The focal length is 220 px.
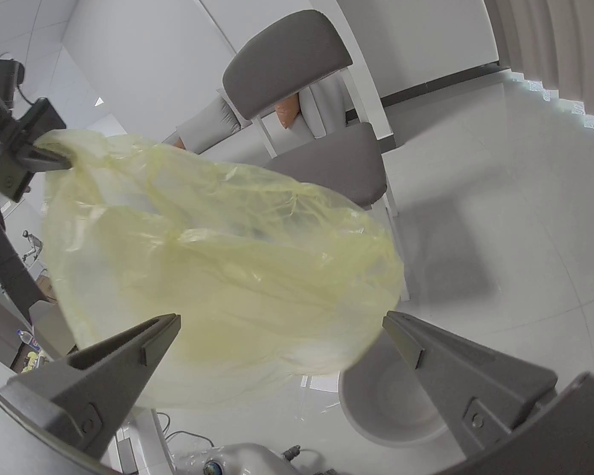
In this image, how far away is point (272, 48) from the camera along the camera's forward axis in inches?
18.75

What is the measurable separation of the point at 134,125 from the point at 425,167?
313.8 centimetres

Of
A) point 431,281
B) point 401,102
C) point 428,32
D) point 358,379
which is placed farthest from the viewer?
point 401,102

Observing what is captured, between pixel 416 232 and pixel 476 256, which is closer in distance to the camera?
pixel 476 256

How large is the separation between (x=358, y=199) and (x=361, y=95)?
0.929m

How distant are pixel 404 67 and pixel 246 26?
4.307 feet

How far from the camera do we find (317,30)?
0.424m

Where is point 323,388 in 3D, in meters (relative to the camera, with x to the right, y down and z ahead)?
(0.081, 0.439, 0.584)

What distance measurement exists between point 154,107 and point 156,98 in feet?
0.415

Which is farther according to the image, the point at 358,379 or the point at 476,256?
the point at 476,256

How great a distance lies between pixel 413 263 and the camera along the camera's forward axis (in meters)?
0.704

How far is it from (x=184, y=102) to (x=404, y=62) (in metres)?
2.101

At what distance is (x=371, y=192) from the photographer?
1.208 ft

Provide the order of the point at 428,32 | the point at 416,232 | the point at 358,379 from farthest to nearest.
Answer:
1. the point at 428,32
2. the point at 416,232
3. the point at 358,379

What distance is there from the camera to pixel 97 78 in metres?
1.687

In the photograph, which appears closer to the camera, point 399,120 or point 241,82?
point 241,82

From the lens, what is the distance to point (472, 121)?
95.7 cm

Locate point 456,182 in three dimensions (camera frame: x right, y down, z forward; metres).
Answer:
(0.675, -0.209, 0.802)

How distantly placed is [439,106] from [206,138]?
6.326 feet

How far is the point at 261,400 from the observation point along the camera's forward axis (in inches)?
24.92

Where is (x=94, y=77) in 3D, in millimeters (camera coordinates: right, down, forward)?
(-2617, -1987, 1673)

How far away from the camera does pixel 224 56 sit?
4.813 ft

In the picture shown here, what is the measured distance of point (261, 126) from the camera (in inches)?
27.20
